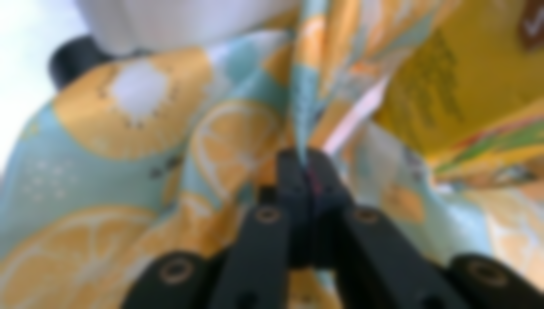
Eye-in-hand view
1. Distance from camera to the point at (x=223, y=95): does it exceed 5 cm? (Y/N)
Y
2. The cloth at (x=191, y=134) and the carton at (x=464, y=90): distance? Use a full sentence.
The distance from the cloth at (x=191, y=134) to the carton at (x=464, y=90) is 8.9 cm.
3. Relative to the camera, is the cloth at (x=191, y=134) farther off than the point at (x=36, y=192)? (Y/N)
Y
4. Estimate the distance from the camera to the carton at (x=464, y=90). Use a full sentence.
The carton at (x=464, y=90) has a depth from the camera of 8.6 cm.
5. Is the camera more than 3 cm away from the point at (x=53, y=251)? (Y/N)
Y
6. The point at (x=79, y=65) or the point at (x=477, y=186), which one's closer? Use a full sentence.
Of the point at (x=477, y=186) and the point at (x=79, y=65), the one in front from the camera's view is the point at (x=79, y=65).
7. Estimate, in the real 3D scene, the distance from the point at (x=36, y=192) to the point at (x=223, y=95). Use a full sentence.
The direct distance between the point at (x=36, y=192) and the point at (x=223, y=95) works out to 6.1 cm.
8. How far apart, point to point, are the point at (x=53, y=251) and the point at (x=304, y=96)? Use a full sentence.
distance from the point at (x=53, y=251) to the point at (x=304, y=96) is roughly 8.7 cm
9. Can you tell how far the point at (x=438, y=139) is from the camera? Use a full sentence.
The camera sees the point at (x=438, y=139) at a depth of 9.7 cm.
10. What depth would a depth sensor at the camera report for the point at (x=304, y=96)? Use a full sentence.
From where the picture was taken, the point at (x=304, y=96) is about 9.0 cm away.
